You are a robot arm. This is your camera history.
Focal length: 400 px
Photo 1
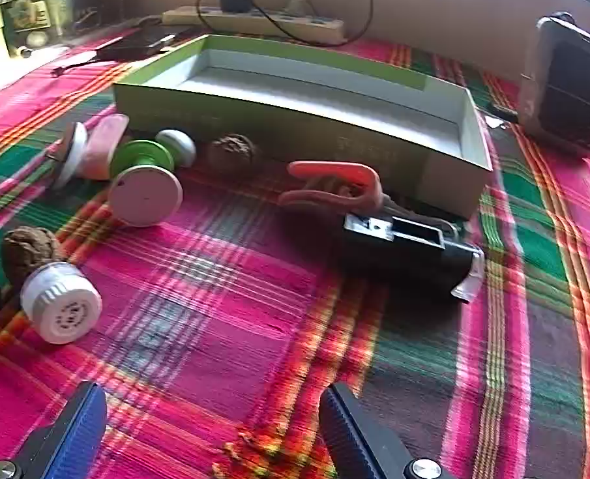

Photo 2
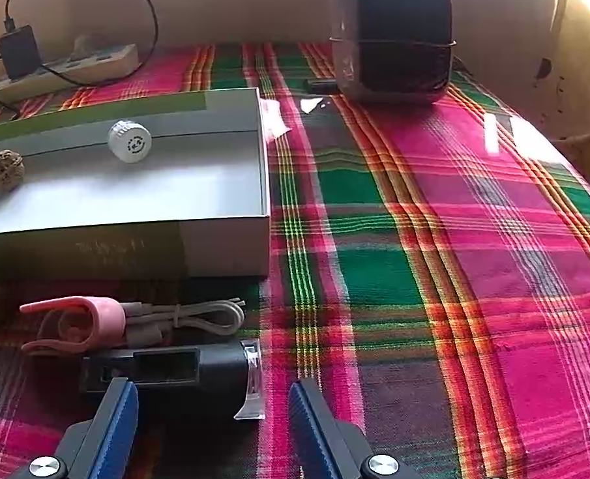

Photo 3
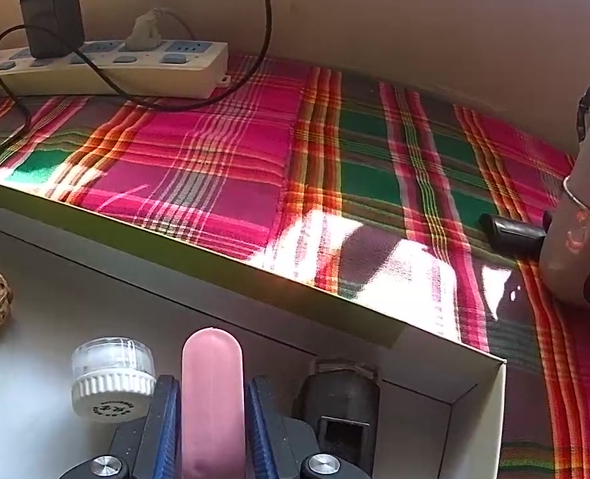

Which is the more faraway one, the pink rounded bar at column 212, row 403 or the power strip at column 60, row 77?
power strip
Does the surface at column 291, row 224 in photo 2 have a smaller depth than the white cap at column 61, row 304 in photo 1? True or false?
false
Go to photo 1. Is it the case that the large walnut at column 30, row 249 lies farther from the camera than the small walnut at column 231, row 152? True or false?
false
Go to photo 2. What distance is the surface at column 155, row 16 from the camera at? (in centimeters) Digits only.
48.1
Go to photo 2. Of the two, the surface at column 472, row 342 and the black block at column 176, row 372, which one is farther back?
surface at column 472, row 342
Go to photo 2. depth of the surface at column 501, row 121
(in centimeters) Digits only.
36.4
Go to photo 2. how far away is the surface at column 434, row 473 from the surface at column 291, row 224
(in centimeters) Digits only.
14.2
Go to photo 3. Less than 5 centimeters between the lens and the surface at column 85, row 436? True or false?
false
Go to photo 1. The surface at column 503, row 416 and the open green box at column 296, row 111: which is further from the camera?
open green box at column 296, row 111
